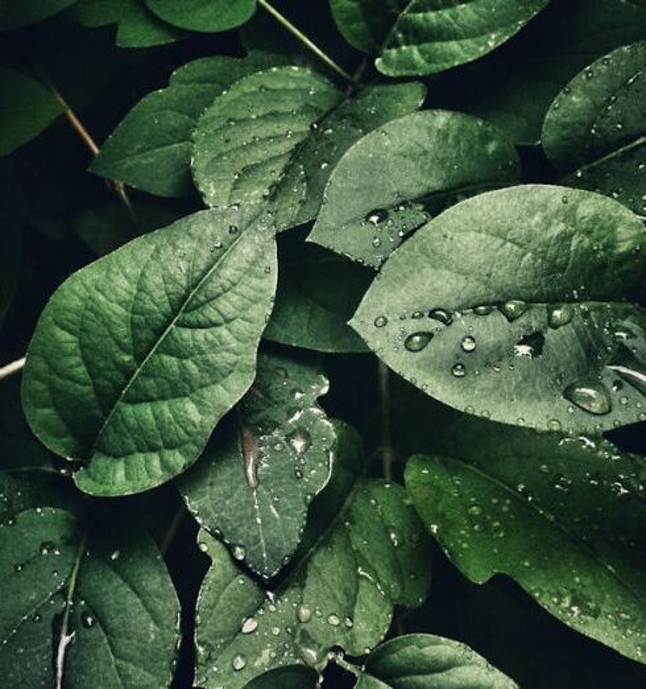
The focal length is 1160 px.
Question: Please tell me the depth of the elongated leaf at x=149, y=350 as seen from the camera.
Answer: 8.1 in

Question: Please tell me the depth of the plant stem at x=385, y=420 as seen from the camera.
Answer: 9.2 in

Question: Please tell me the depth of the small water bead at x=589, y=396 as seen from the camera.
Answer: 7.5 in

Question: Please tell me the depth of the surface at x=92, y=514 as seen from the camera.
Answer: 8.7 in

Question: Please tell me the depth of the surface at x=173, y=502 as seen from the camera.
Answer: 9.4 in

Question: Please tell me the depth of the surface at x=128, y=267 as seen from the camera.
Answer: 7.9 in

